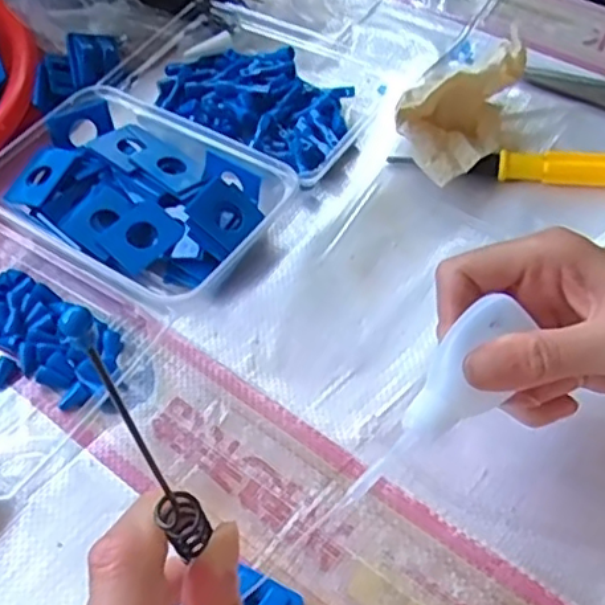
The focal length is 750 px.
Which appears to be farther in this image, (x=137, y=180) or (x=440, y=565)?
(x=137, y=180)

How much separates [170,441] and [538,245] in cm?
19.2

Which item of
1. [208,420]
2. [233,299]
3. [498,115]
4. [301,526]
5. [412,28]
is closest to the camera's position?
[301,526]

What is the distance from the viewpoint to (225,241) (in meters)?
0.41

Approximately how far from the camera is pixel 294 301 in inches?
16.05

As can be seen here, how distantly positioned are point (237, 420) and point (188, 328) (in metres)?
0.06

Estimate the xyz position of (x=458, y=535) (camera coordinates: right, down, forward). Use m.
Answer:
(0.067, 0.100, 0.327)

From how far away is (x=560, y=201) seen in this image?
1.459ft

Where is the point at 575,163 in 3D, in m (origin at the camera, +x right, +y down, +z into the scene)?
(0.160, -0.082, 0.440)

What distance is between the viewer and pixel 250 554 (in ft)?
1.08

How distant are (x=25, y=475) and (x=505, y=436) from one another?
228 millimetres

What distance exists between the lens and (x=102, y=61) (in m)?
0.52

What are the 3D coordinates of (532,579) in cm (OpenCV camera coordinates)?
(9.5, 11.4, 31.5)

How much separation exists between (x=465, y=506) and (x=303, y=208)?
0.20 m

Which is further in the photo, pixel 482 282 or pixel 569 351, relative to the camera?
pixel 482 282

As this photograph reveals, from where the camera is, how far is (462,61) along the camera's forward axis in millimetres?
530

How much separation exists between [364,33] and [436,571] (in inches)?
15.49

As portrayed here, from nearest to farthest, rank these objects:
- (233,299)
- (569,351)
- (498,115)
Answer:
(569,351) → (233,299) → (498,115)

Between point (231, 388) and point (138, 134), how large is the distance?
189 millimetres

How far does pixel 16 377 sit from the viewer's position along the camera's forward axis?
1.286 ft

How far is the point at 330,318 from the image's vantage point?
1.314ft

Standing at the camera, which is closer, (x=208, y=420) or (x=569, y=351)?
(x=569, y=351)

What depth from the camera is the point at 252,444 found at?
0.36m
